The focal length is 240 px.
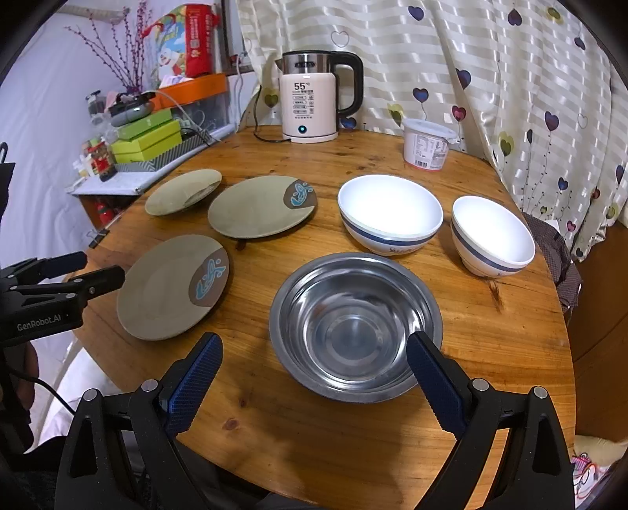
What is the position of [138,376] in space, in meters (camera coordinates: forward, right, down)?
(0.169, -0.168, 0.106)

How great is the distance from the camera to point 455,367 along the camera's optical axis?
76mm

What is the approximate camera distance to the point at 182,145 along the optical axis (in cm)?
55.3

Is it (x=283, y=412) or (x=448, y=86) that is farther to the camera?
(x=448, y=86)

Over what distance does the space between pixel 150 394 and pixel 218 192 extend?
0.382 m

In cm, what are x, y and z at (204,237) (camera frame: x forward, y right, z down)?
(27.9, -13.6, -3.7)

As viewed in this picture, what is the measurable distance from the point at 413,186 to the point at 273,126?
23.31 inches

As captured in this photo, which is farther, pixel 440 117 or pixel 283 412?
pixel 440 117

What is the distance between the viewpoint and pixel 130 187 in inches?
18.35

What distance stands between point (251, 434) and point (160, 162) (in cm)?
65.4

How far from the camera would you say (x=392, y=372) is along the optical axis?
171 millimetres

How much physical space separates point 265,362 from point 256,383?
0.065ft

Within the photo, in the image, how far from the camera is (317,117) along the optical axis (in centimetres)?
48.5

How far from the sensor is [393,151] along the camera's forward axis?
493mm

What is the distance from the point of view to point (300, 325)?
188 millimetres

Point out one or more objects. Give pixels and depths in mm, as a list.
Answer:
- large white bowl (389,214): 261 mm
- steel bowl (353,326): 205 mm
- smaller white bowl (491,235): 238 mm

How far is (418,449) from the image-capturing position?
0.419ft

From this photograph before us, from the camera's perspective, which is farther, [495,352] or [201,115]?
[201,115]
